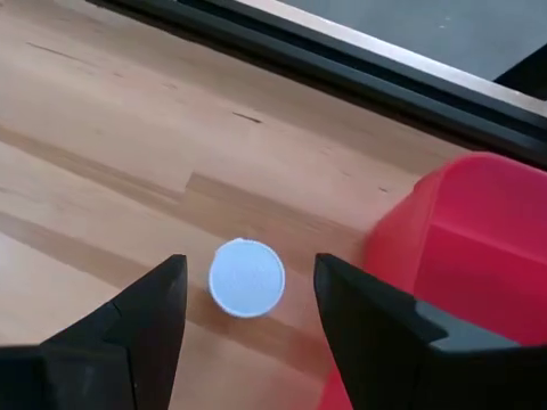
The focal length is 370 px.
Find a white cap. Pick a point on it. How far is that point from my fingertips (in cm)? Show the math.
Where the fingertips would meet: at (256, 267), depth ≈ 10.9 cm
White cap: at (247, 268), depth ≈ 12.5 cm
Ahead = object depth − fingertip depth = 12.5 − 10.9 = 1.6 cm
Right of the fingertips ≈ -0.1 cm
Down from the fingertips ≈ 0.3 cm
Distance = √(ahead² + right² + down²) = √(1.6² + (-0.1)² + 0.3²) = 1.6 cm
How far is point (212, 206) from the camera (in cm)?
19.2
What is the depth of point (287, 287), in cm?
18.5
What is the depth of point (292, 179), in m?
0.195
